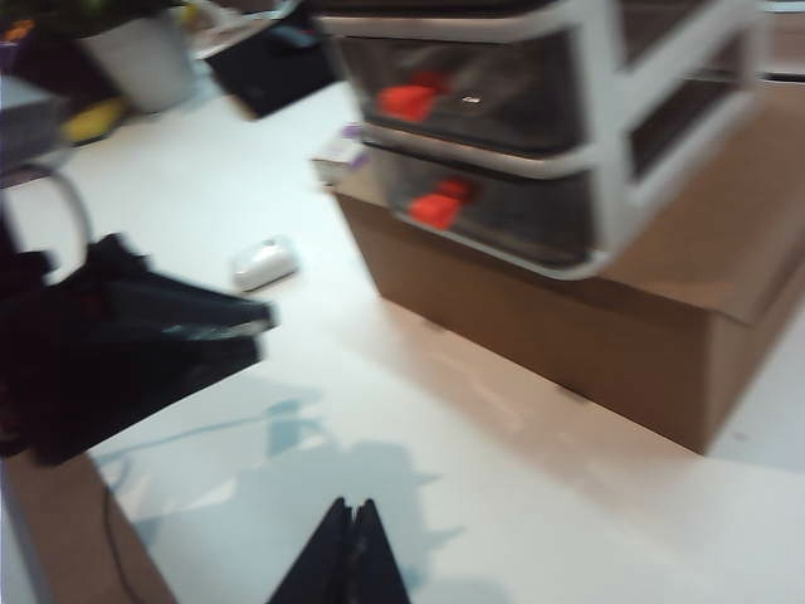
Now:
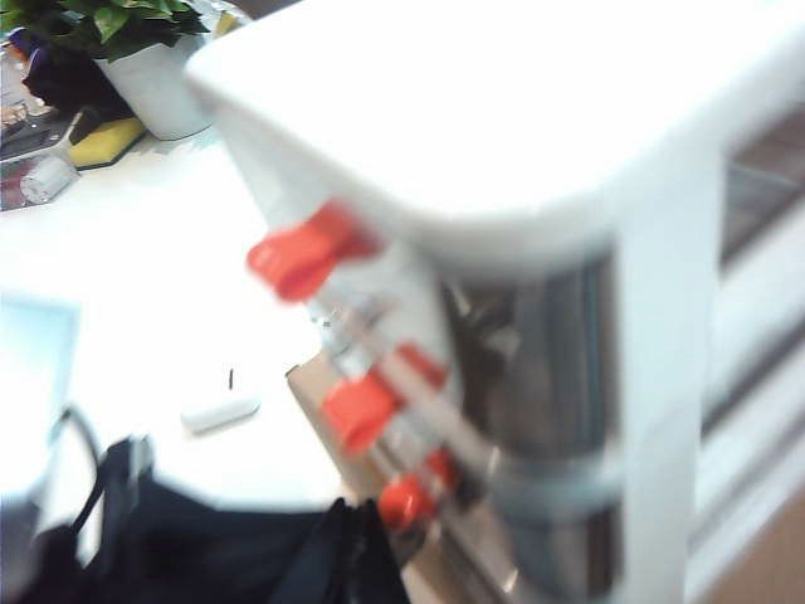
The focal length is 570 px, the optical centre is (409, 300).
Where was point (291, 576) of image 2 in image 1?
on the gripper
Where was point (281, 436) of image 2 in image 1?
[320, 280]
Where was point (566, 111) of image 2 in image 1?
out of view
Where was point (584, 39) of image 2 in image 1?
out of view
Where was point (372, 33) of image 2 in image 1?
out of view
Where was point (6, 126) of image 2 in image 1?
out of view
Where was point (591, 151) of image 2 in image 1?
out of view
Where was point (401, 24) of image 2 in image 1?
out of view
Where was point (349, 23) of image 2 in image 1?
out of view
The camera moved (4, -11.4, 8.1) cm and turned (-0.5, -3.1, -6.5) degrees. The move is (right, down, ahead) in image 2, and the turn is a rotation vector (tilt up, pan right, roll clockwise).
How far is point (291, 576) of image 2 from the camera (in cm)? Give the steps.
In image 1: it moves with the camera, so can't triangulate
Estimated depth ~ 8.0 cm
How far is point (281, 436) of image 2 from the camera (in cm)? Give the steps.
In image 1: (320, 280)
Lens distortion: small
Corrected for the turn = (320, 280) rotated by (0.5, 3.1, 6.5) degrees = (354, 267)
Parallax in y = 267 - 436 = -169 px
Pixels from centre = 267 - 300 = -33 px
Depth = (focal length * move down - pixels from centre * move ahead) / parallax = (570 * (-11.4) - (-33) * 8.1) / (-169) = (-6498 - (-267.3)) / (-169) = -6230.7 / (-169) = 36.9 cm
